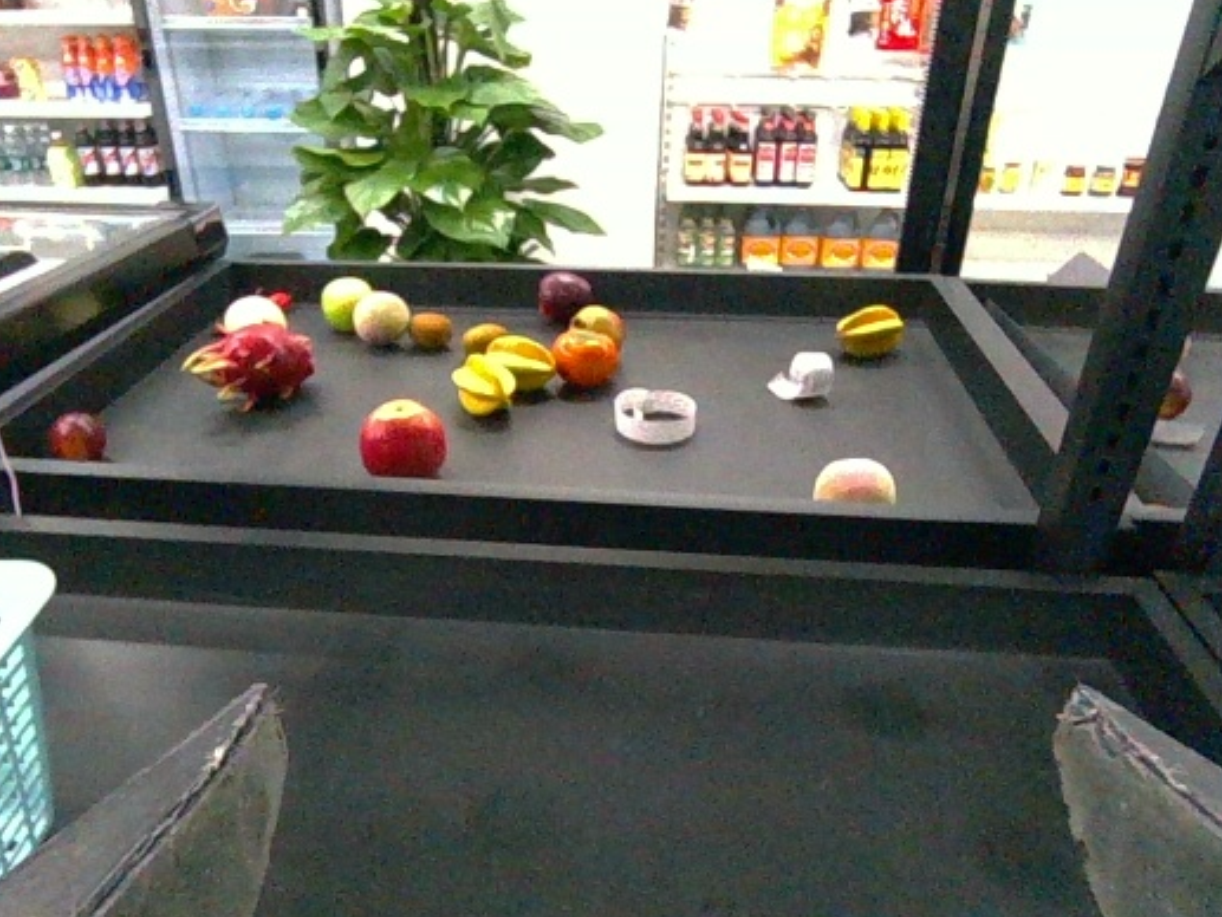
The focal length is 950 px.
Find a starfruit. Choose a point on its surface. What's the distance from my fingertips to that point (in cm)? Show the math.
Where the fingertips would meet: pixel (644, 707), depth ≈ 10.0 cm
Starfruit: pixel (871, 332), depth ≈ 131.7 cm
Ahead = object depth - fingertip depth = 131.7 - 10.0 = 121.7 cm
Right of the fingertips ≈ 41.3 cm
Down from the fingertips ≈ -25.2 cm
Distance = √(ahead² + right² + down²) = √(121.7² + 41.3² + (-25.2)²) = 131.0 cm
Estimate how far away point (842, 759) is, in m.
0.681
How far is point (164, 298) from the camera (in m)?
1.329
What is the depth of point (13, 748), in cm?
54.5
